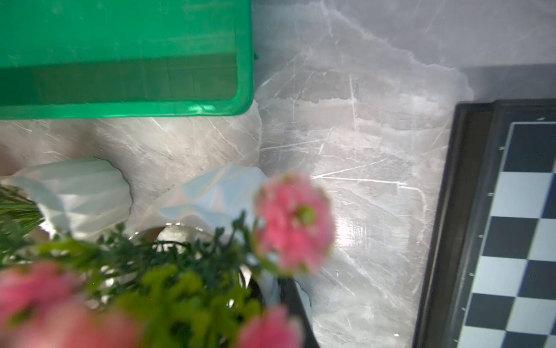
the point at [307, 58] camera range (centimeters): 19.1
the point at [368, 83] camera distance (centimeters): 18.8
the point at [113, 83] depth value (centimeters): 22.0
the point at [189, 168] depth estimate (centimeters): 23.3
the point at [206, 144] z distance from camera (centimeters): 22.3
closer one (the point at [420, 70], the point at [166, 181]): point at [420, 70]
